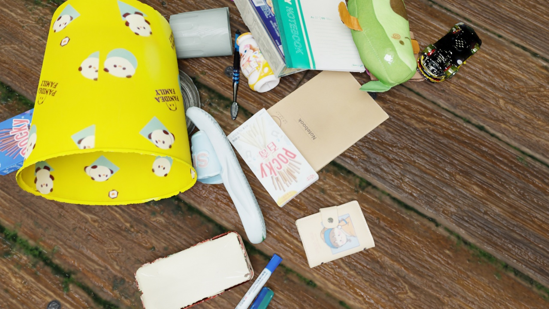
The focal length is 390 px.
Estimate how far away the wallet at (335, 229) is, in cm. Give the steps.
Opposite edges: (301, 243), (366, 221)
True size ≈ 11.4 cm
Apparent size = sqrt((366 - 301)^2 + (243 - 221)^2) = 69 px
Distance = focal length * true size / apparent size = 390 * 11.4 / 69 = 64.4 cm
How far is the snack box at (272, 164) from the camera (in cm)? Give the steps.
Opposite edges: (245, 121), (300, 192)
True size ≈ 15.6 cm
Apparent size = sqrt((300 - 245)^2 + (192 - 121)^2) = 90 px
Distance = focal length * true size / apparent size = 390 * 15.6 / 90 = 67.6 cm
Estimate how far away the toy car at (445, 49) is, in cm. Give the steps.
Opposite edges: (422, 75), (475, 32)
True size ≈ 12.9 cm
Apparent size = sqrt((475 - 422)^2 + (75 - 32)^2) = 68 px
Distance = focal length * true size / apparent size = 390 * 12.9 / 68 = 74.0 cm
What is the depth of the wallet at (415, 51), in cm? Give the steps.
Opposite edges: (366, 73), (420, 73)
True size ≈ 10.0 cm
Apparent size = 420 - 366 = 54 px
Distance = focal length * true size / apparent size = 390 * 10.0 / 54 = 72.2 cm
